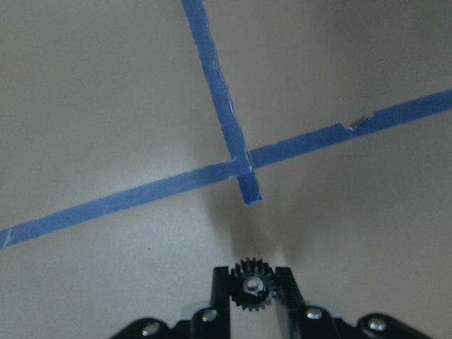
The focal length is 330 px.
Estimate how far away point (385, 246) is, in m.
0.173
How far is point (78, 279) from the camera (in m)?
0.184
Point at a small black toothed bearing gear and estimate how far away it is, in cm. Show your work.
Position in the image: (253, 279)
Endpoints: (252, 259), (254, 308)
Span in the image = sqrt((254 - 252)^2 + (308 - 259)^2) = 49 px
Real span ≈ 2.2 cm
Depth = focal length * real span / span in the image = 330 * 2.2 / 49 = 14.8 cm
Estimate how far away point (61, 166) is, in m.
0.177
